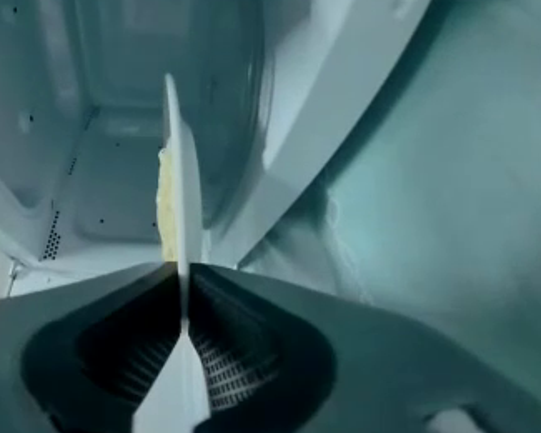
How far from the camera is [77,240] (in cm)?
22.9

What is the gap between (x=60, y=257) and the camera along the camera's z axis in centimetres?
21.4

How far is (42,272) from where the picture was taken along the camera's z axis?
203 millimetres

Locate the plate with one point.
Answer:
[173, 159]

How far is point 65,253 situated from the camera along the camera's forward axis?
0.713 ft

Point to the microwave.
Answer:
(135, 27)

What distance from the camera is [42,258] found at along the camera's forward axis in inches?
7.99

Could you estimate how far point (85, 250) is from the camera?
230 millimetres
